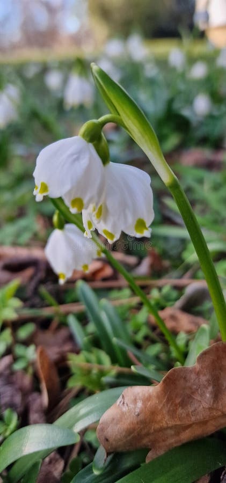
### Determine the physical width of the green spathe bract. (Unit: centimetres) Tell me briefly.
0.6 cm, roughly.

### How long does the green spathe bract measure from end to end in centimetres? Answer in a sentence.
That's around 3.8 cm.

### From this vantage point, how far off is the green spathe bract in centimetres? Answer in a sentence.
It's 18.1 cm away.

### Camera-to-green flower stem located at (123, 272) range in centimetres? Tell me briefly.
Depth: 21.8 cm.

